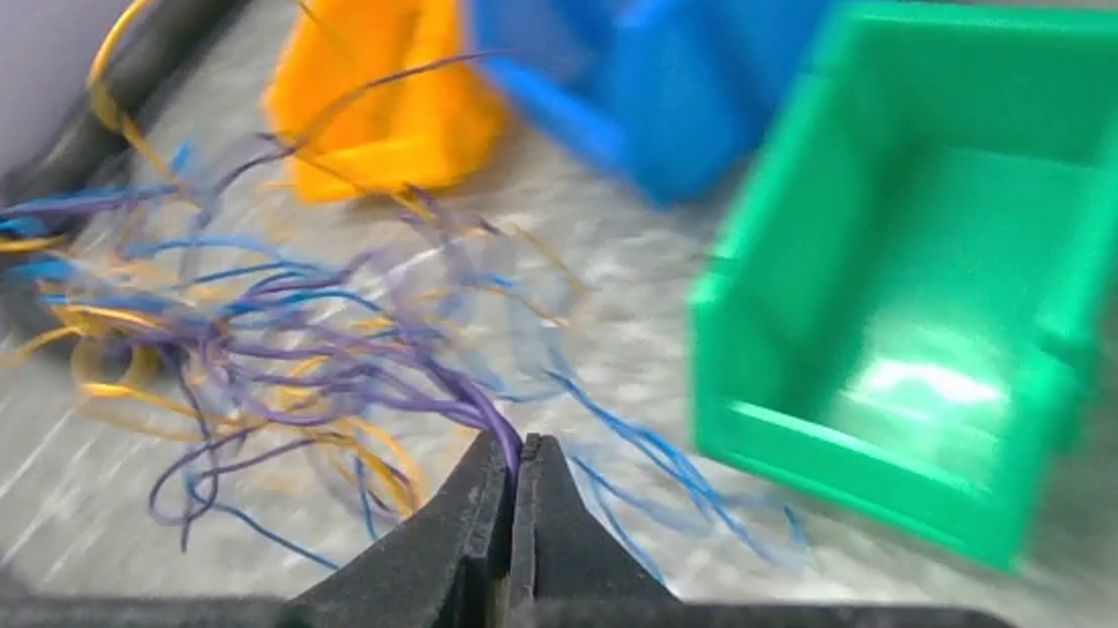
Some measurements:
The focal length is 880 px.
Input: In the real world, how wide is the green bin at (x=970, y=165) in millimetres? Roughly is fine.
Output: 124 mm
Input: How big is the green bin at (x=970, y=165) along its longest side in millimetres? Roughly is fine.
Output: 183 mm
Input: Of the two, the green bin at (x=970, y=165) and the yellow bin at (x=389, y=149), which one is farther back?
Output: the yellow bin
